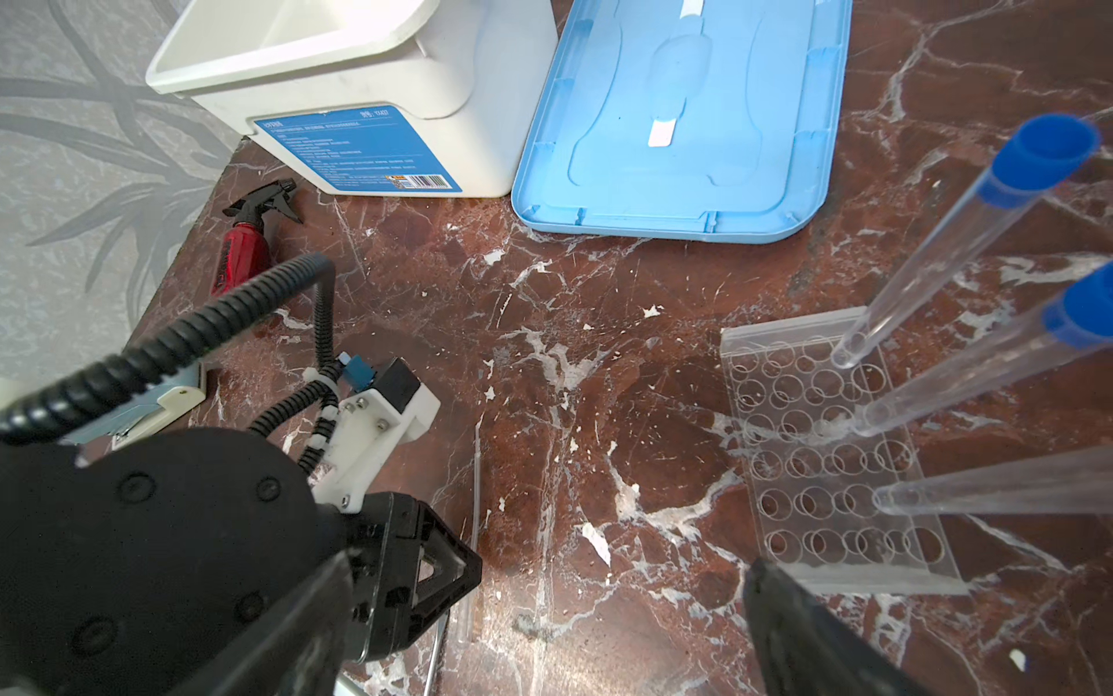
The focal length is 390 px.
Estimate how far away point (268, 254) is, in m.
0.498
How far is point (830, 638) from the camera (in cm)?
6.7
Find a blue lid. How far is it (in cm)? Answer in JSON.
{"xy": [682, 141], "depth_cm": 33.0}
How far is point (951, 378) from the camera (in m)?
0.148
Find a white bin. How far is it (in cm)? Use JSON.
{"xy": [388, 95], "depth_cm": 27.5}
